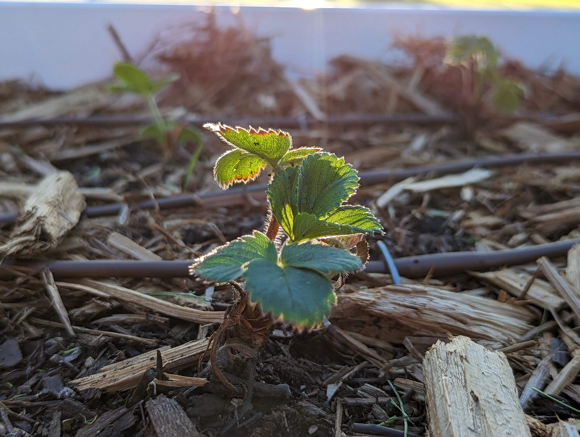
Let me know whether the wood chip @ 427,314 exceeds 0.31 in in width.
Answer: yes
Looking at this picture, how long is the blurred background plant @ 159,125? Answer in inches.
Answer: about 3 in
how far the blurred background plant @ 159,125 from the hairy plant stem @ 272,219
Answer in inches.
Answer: about 8 in
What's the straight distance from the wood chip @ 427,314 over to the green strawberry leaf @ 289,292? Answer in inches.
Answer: about 3 in
